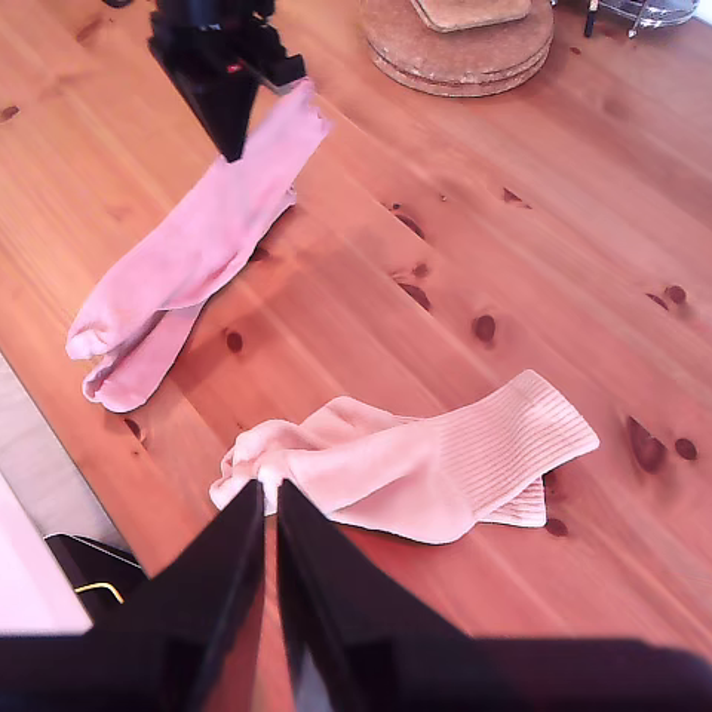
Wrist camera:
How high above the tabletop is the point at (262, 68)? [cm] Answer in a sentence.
Relative to the tabletop, the height of the point at (262, 68) is 19 cm.
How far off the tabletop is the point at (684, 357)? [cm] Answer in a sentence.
The point at (684, 357) is 0 cm above the tabletop.
